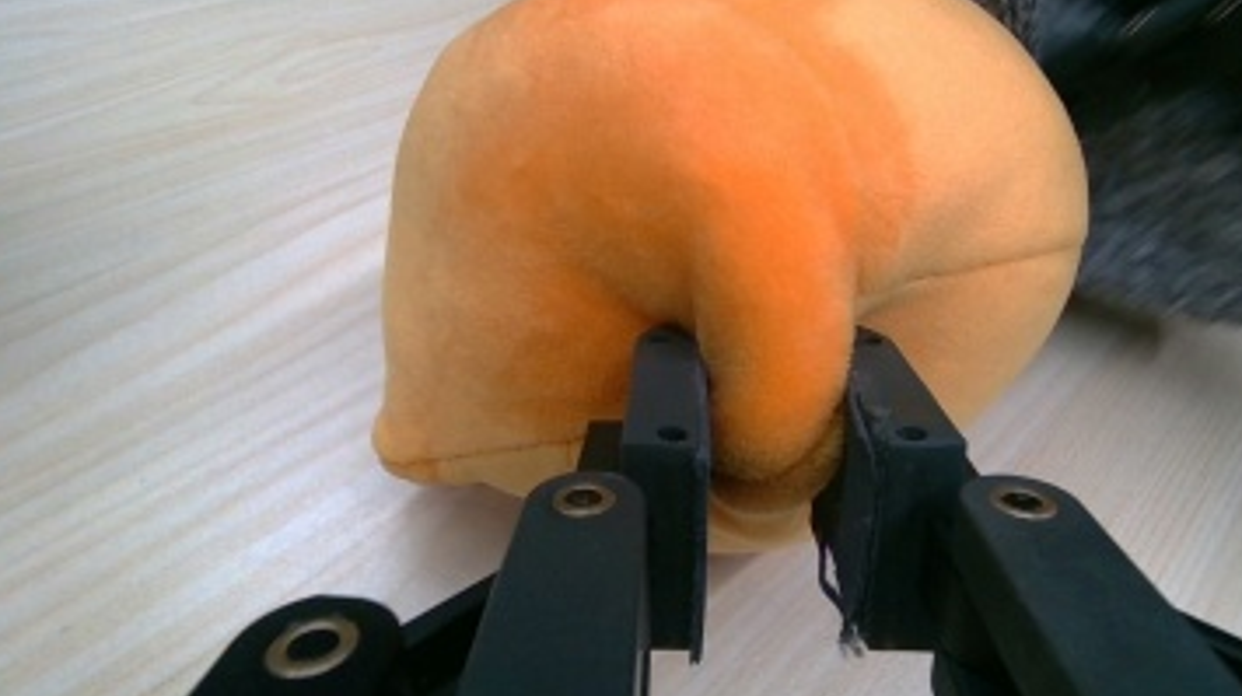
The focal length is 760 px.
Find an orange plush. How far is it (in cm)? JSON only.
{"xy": [739, 148], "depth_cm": 7.9}
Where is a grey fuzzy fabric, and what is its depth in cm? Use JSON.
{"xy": [1226, 197], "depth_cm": 18.3}
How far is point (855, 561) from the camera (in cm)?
8.0
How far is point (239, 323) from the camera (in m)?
0.188
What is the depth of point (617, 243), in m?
0.089
